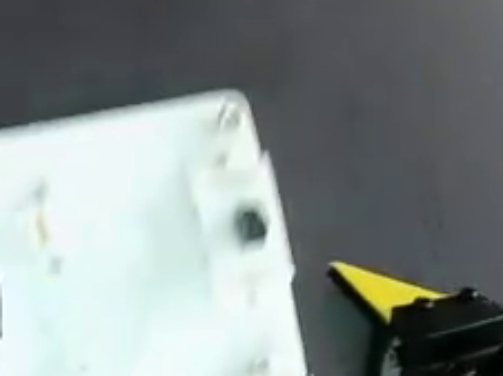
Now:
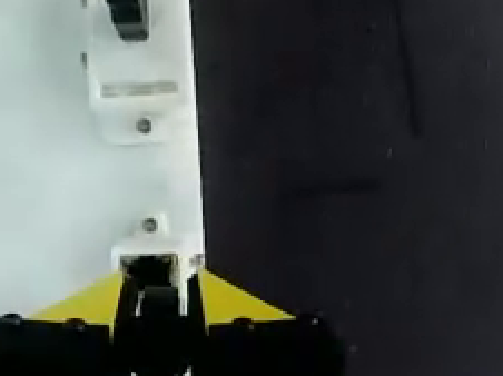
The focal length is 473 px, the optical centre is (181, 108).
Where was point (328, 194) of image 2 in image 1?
hidden
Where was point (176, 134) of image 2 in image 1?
[278, 298]
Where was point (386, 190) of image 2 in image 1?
hidden
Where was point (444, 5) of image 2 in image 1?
[455, 142]
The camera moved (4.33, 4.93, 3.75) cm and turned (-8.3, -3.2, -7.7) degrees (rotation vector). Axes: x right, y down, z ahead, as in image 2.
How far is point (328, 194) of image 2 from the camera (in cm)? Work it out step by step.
In image 1: hidden, so can't triangulate
Depth by eye: about 16.1 cm
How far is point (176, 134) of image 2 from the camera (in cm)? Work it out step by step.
In image 1: (278, 298)
Lens distortion: too large to triangulate
Depth by eye: about 15.3 cm
